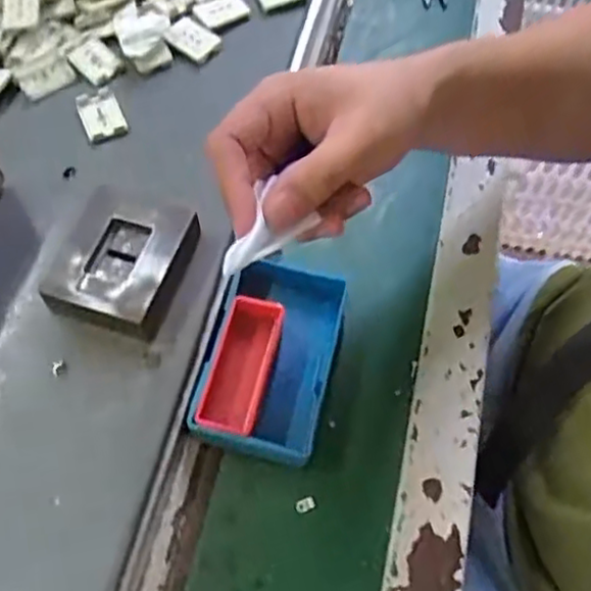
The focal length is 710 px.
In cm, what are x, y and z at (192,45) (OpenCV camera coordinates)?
(-7.7, -18.6, 51.9)

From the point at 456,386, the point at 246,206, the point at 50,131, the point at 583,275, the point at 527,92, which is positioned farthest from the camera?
the point at 583,275

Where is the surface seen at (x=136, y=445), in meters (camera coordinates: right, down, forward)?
(-0.087, 0.082, 0.385)

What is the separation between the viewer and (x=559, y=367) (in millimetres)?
408

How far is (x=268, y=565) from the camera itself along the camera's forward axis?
1.258ft

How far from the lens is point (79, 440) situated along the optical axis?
1.271ft

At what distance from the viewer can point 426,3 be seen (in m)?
0.605

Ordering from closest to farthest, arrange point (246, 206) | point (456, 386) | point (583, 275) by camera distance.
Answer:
point (246, 206) → point (456, 386) → point (583, 275)

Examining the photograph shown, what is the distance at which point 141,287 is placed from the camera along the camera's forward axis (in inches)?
15.55

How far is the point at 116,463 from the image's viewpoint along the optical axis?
0.382 metres

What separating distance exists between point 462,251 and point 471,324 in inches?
2.17

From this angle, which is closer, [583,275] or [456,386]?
[456,386]

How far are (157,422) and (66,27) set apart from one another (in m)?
0.314

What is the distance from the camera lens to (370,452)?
415 millimetres

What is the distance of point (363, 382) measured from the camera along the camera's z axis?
43.5cm

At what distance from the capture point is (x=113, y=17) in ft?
1.711

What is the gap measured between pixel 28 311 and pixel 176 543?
16.0 cm

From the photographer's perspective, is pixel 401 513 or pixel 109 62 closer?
pixel 401 513

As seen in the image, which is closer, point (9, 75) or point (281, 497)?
point (281, 497)

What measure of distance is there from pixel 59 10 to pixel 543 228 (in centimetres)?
63.7

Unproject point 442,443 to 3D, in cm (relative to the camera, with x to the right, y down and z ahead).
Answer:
(8.5, 8.5, 41.5)

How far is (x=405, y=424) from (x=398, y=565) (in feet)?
0.266

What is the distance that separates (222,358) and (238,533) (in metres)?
0.096
